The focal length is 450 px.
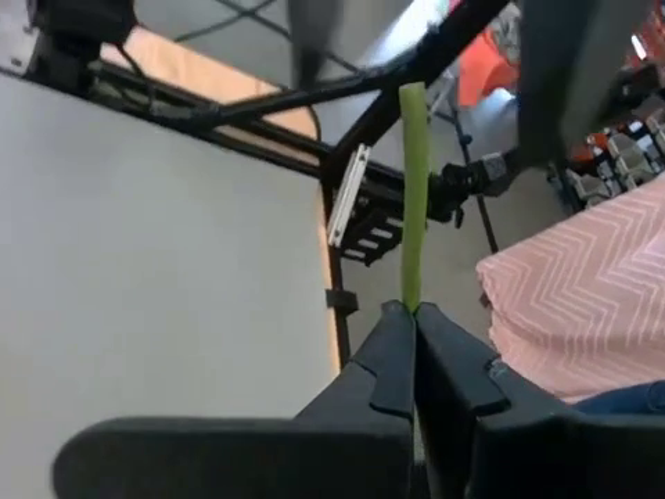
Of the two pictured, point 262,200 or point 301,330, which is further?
point 262,200

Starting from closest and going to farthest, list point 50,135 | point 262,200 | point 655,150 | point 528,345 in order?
1. point 50,135
2. point 262,200
3. point 528,345
4. point 655,150

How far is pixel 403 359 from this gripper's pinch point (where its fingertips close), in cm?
3.5

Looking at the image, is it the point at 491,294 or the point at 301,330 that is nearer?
the point at 301,330

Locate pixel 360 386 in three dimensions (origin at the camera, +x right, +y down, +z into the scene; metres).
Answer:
(0.004, 0.020, 0.066)

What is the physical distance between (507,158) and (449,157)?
2.11m

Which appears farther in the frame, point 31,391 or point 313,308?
point 313,308

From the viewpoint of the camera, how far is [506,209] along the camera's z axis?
2809mm

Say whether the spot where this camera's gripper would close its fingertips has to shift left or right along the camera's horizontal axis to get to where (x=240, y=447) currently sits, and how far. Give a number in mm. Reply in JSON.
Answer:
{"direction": "left", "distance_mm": 26}

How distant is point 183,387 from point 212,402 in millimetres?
33

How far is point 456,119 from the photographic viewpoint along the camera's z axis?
3.02m

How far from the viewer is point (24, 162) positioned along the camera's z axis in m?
0.48

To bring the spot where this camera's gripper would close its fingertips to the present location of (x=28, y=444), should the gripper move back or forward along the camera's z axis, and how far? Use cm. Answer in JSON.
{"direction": "forward", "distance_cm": 27.2}

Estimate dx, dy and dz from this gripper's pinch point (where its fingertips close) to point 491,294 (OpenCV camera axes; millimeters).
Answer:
(805, 213, 2162)

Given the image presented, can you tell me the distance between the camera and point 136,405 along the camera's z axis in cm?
43.4

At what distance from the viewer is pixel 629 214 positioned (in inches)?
70.52

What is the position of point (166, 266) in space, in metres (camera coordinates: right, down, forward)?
(-0.182, 0.019, 0.514)

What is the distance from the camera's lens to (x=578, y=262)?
6.349 feet

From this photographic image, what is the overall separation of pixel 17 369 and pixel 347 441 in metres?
0.46

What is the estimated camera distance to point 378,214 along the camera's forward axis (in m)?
0.80

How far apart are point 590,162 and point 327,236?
3364mm

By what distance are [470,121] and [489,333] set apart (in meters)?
1.60

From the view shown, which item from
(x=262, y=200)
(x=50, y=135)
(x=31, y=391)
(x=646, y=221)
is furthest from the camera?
(x=646, y=221)

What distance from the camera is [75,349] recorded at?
43.0 centimetres

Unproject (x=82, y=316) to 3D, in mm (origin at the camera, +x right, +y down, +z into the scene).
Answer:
(-237, 64, 445)

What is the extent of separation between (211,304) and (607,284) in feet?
5.93

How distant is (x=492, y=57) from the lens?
2319 millimetres
